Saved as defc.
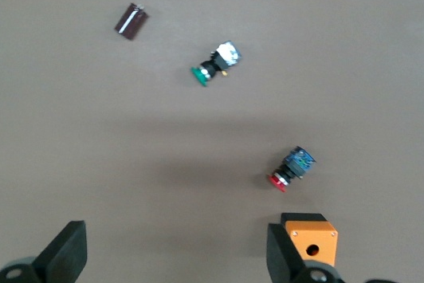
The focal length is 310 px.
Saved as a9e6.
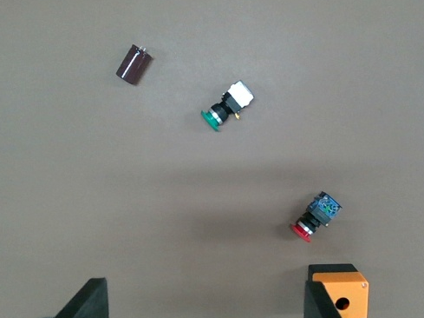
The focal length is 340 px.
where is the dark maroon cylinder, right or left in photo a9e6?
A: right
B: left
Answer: B
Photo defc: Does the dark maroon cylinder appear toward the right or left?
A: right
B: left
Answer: B
